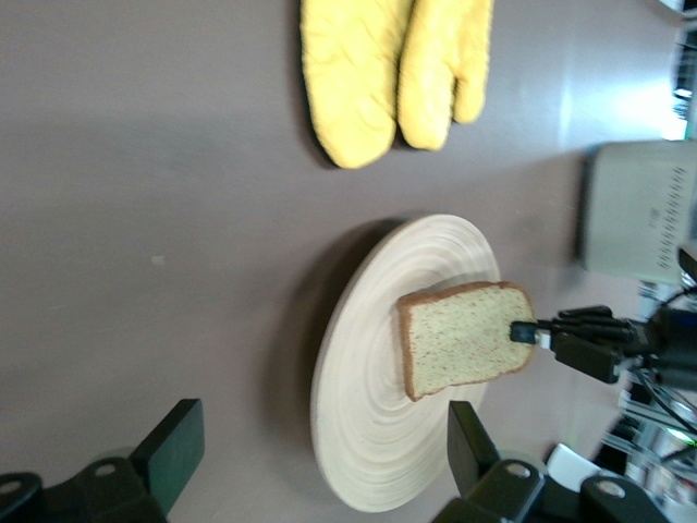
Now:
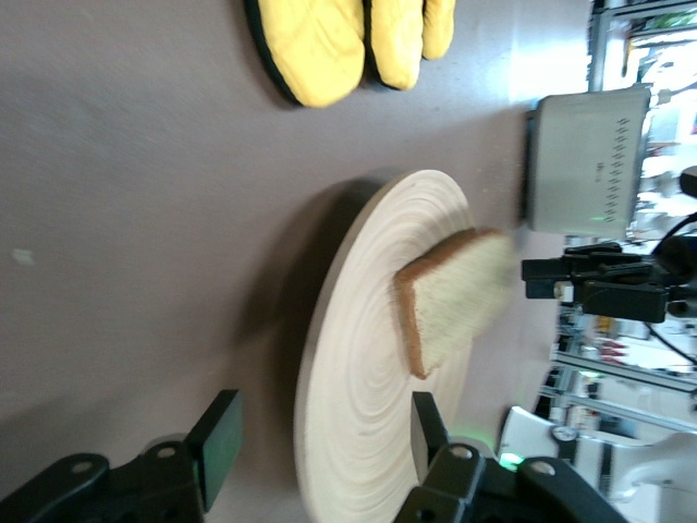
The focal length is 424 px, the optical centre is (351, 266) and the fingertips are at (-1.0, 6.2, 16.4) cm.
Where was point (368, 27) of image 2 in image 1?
[397, 109]
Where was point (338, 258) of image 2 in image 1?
[354, 278]
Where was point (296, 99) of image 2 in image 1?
[335, 163]
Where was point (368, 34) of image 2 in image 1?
[397, 114]
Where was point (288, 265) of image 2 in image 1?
[324, 279]
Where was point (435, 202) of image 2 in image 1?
[455, 240]
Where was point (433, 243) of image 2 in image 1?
[455, 275]
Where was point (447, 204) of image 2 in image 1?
[468, 243]
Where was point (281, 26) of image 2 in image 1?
[324, 117]
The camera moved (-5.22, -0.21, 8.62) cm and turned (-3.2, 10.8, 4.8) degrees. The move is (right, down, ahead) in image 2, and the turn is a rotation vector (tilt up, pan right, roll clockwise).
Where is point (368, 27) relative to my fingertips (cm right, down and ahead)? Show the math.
In image 1: (397, 109)
Lens distortion: small
Corrected for the turn = (397, 109) rotated by (3.2, -10.8, -4.8) degrees = (302, 81)
Shift in x = 302 - 368 = -66 px
Pixels from centre = 302 - 351 = -49 px
Depth = (focal length × move right - pixels from centre × move ahead) / shift = (424 × (-5.22) - (-49) × 8.62) / (-66) = (-2213.28 - (-422.38)) / (-66) = -1790.9 / (-66) = 27.1 cm
Right of the camera = (x - centre x) × depth / focal length = (368 - 351) × 27.1 / 424 = 1.1 cm
Down from the camera = (y - centre y) × depth / focal length = (27 - 266) × 27.1 / 424 = -15.3 cm
Offset = (right, down, depth) - fingertips = (1.1, -15.3, 27.1) - (-1.0, 6.2, 16.4) = (2.1, -21.5, 10.7) cm
Between the fingers? no
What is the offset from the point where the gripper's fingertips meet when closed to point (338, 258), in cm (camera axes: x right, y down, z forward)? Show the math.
In image 1: (354, 278)
Lens distortion: small
Corrected for the turn = (354, 278) rotated by (3.2, -10.8, -4.8) degrees = (273, 257)
Shift in x = 273 - 338 = -65 px
Pixels from centre = 273 - 351 = -78 px
Depth = (focal length × move right - pixels from centre × move ahead) / shift = (424 × (-5.22) - (-78) × 8.62) / (-65) = (-2213.28 - (-672.36)) / (-65) = -1540.92 / (-65) = 23.7 cm
Right of the camera = (x - centre x) × depth / focal length = (338 - 351) × 23.7 / 424 = -0.7 cm
Down from the camera = (y - centre y) × depth / focal length = (258 - 266) × 23.7 / 424 = -0.4 cm
Offset = (right, down, depth) - fingertips = (-0.7, -0.4, 23.7) - (-1.0, 6.2, 16.4) = (0.3, -6.6, 7.3) cm
Between the fingers? no
